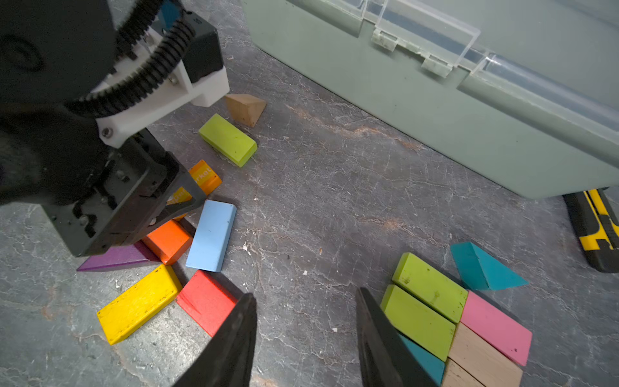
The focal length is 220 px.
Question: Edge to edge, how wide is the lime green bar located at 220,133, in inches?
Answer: About 1.2 in.

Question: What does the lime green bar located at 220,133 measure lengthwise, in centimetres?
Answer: I make the lime green bar located at 220,133 about 6.3 cm.

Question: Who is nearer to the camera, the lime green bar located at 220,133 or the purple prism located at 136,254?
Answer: The purple prism is in front.

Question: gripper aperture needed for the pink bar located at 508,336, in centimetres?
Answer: I'd say 2.9 cm.

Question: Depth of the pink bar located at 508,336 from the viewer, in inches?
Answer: I'd say 7.5 in.

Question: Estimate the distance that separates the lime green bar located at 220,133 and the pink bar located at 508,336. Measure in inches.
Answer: They're about 13.0 in apart.

